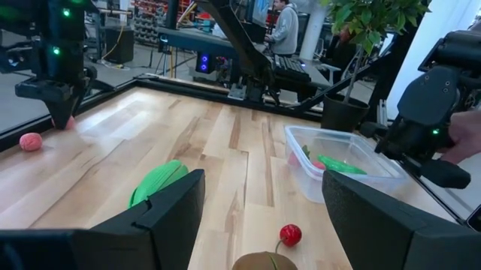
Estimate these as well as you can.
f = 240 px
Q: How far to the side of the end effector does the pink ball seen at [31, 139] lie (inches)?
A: Something like 12.9 in to the left.
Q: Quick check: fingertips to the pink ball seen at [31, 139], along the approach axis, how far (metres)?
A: 0.240 m.
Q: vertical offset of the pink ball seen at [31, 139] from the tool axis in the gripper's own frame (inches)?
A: It's 2.8 in down.
